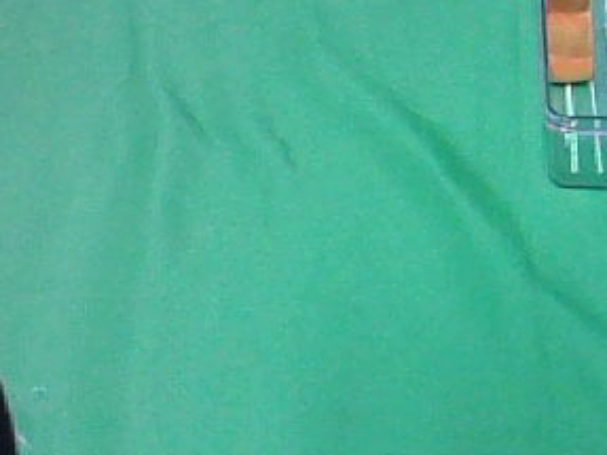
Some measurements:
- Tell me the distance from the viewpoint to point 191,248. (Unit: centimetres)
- The camera sees point 191,248 at a depth of 44.6 cm.
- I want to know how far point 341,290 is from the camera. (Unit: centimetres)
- Point 341,290 sits 42.5 cm from the camera.
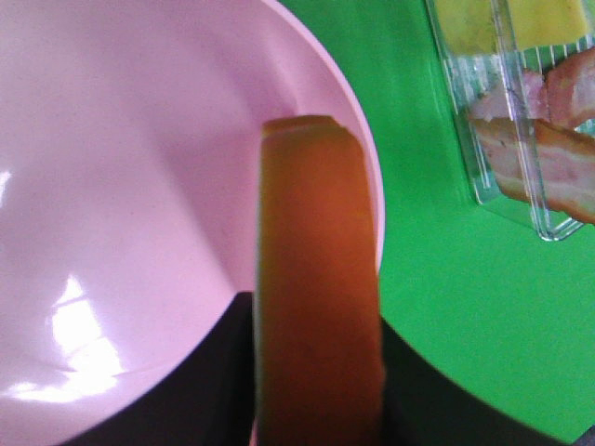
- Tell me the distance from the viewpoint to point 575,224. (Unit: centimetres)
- The camera sees point 575,224 at a depth of 22.7 cm.
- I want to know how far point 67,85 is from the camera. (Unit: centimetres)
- Point 67,85 sits 16.9 cm from the camera.
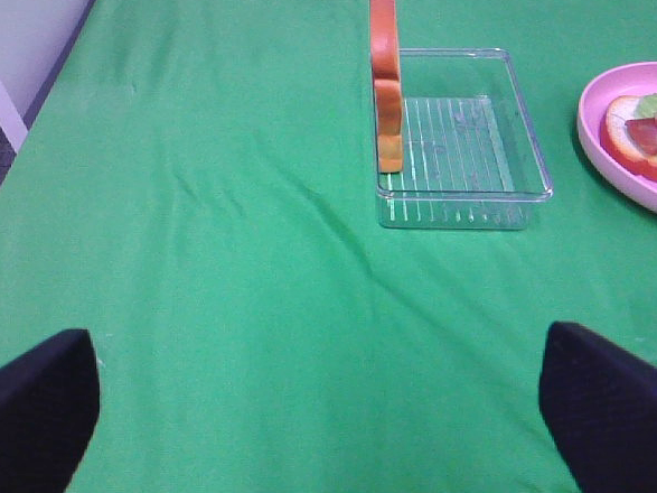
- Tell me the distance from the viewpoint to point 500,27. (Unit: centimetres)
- The camera sees point 500,27 at a depth of 63.8 cm.
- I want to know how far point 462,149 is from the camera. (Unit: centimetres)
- Point 462,149 sits 51.5 cm from the camera.
